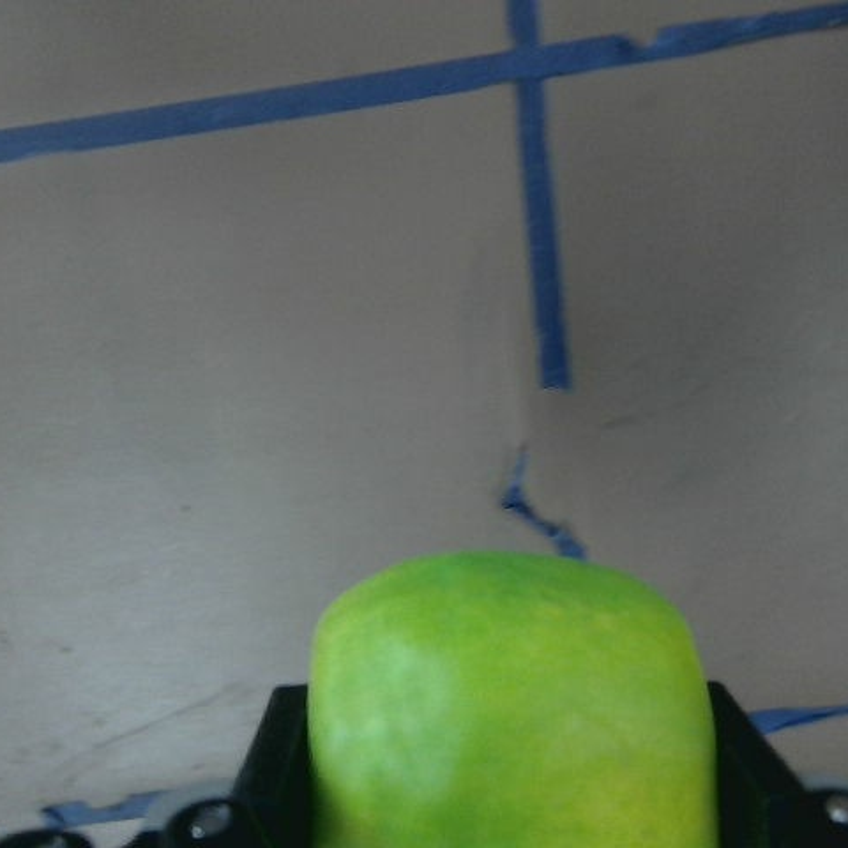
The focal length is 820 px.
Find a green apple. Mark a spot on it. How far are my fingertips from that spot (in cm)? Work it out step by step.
Where the fingertips would meet: pixel (497, 725), depth ≈ 16.0 cm
Green apple: pixel (507, 698), depth ≈ 13.1 cm
Ahead = object depth - fingertip depth = 13.1 - 16.0 = -2.9 cm
Right of the fingertips ≈ 0.0 cm
Down from the fingertips ≈ -1.5 cm
Distance = √(ahead² + right² + down²) = √((-2.9)² + 0.0² + (-1.5)²) = 3.3 cm
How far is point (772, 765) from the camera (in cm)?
12.0
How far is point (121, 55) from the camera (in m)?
0.258
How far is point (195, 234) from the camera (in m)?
0.267
